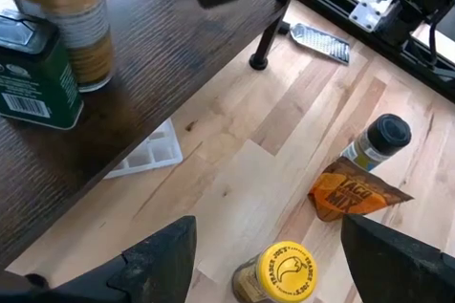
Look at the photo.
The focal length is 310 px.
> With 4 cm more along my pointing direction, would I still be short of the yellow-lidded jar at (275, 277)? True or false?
true
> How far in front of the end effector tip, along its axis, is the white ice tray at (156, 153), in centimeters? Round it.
26 cm
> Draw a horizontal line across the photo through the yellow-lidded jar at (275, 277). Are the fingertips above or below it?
above
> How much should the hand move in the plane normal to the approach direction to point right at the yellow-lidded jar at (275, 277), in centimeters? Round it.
right: 2 cm, down: 11 cm
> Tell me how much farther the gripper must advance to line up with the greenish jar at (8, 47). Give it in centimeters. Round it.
10 cm
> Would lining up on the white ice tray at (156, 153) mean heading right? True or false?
false
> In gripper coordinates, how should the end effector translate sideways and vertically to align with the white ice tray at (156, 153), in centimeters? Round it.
left: 11 cm, down: 5 cm
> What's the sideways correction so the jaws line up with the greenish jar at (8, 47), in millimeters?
left: 148 mm
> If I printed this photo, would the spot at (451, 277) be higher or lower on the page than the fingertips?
lower
